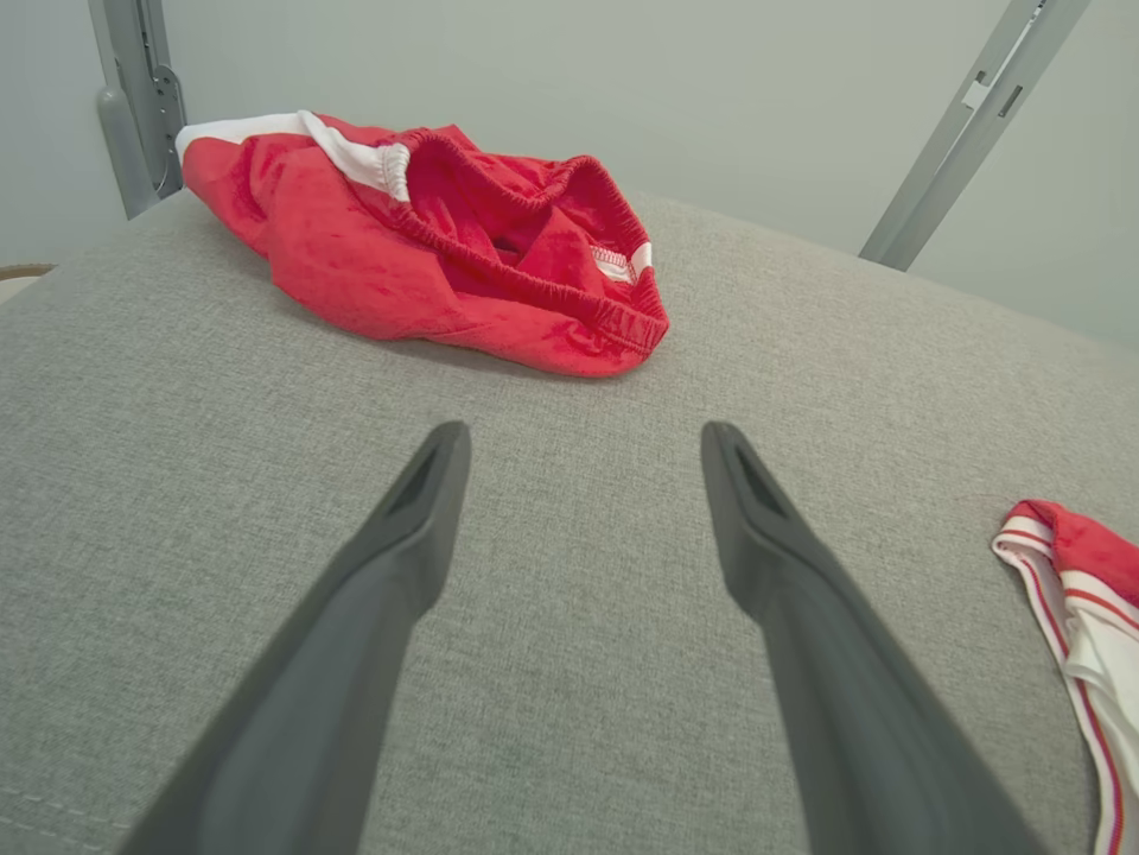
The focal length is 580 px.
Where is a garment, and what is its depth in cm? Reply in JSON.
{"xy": [438, 241], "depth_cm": 25.8}
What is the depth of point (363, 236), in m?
0.26
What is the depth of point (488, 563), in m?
0.20
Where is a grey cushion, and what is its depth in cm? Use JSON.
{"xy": [89, 496], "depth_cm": 19.1}
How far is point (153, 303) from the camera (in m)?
0.26
